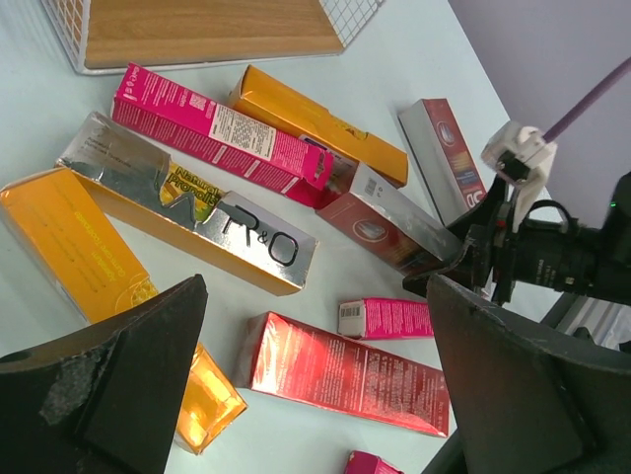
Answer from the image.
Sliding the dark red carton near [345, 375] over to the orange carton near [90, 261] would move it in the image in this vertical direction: up.
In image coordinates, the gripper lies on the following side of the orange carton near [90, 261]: right.
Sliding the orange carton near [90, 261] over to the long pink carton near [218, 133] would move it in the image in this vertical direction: up.
